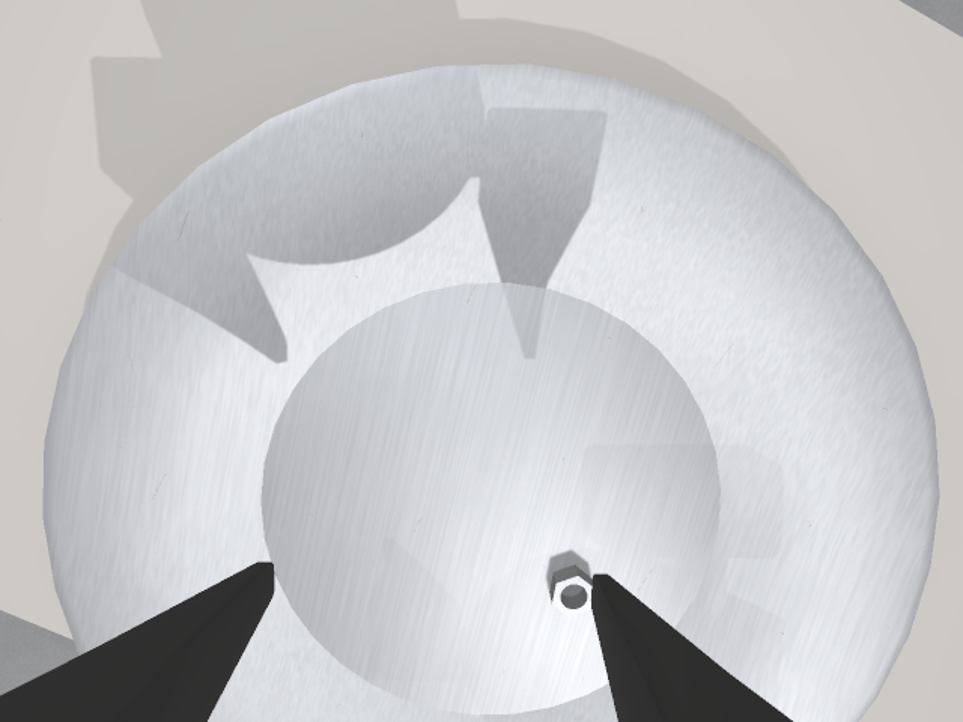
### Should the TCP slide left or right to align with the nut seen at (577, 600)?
right

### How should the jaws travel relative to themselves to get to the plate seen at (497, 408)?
1 cm to the right; 2 cm up; 6 cm forward

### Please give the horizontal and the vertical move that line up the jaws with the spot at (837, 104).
11 cm to the right; 12 cm up

